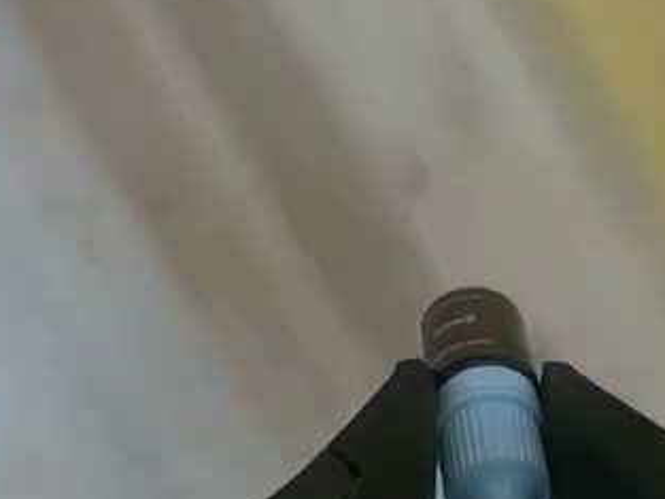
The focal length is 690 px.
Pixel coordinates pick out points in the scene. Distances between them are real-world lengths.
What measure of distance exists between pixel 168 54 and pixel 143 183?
0.045 metres

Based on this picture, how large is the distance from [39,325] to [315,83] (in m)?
0.137

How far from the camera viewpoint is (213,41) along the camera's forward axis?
238 mm

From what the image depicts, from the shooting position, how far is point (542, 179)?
22.3 cm

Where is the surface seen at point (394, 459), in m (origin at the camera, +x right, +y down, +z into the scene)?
(0.007, 0.022, 0.072)

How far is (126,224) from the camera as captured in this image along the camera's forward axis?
25.6 cm

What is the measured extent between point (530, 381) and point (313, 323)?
0.154 m

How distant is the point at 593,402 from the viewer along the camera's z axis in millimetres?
85

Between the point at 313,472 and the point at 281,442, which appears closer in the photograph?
the point at 313,472

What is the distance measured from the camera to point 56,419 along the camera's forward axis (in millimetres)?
275

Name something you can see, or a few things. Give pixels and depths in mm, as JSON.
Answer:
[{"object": "tiny food coloring bottle", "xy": [479, 362], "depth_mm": 101}]

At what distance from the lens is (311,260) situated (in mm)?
244

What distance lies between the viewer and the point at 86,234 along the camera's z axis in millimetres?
260

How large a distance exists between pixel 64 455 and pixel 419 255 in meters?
0.159

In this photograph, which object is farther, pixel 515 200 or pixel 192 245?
pixel 192 245

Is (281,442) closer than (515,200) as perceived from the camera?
No

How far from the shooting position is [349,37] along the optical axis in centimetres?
22.9

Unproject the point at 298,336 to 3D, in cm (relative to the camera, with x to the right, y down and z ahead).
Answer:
(-1.1, 3.1, 25.0)
